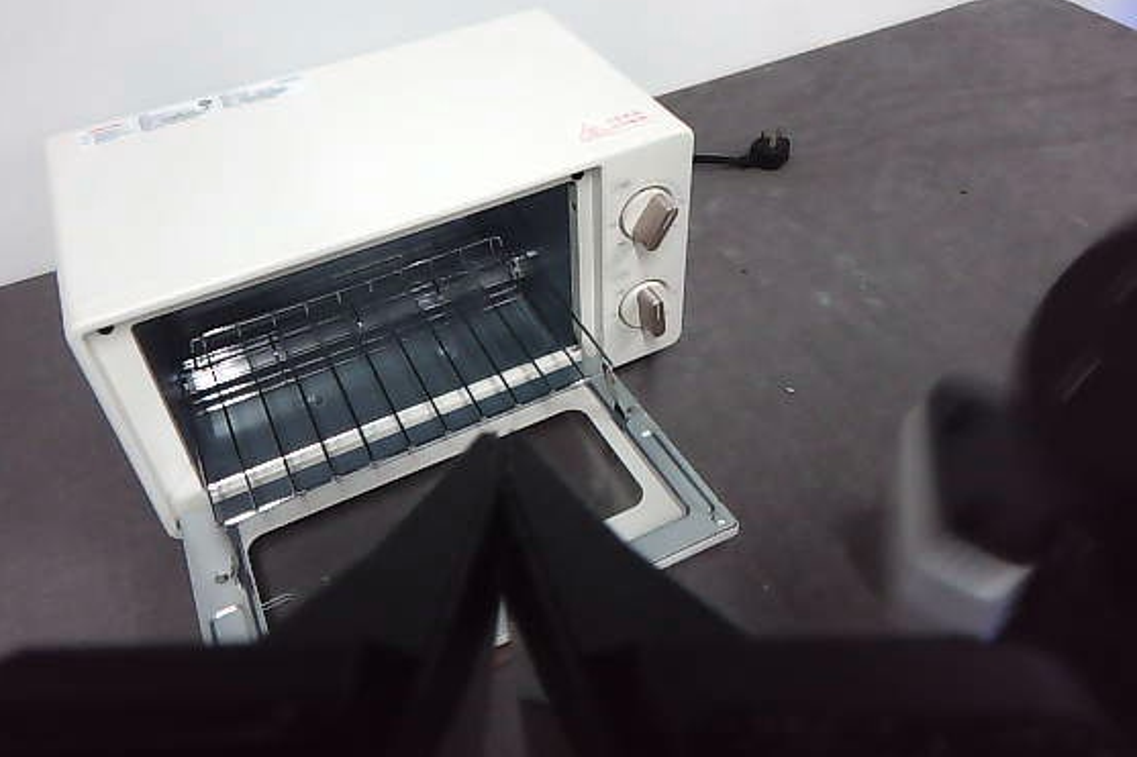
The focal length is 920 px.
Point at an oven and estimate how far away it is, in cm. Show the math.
Pixel: (341, 133)
Opposite edges: (86, 379), (684, 274)
Apparent size = √((684 - 86)² + (379 - 274)²) = 607 px
Real size ≈ 36.1 cm
Distance = focal length · real size / apparent size = 920 · 36.1 / 607 = 54.7 cm
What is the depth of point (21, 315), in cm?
78.7
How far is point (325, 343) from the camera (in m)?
0.665
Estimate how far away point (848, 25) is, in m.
1.030
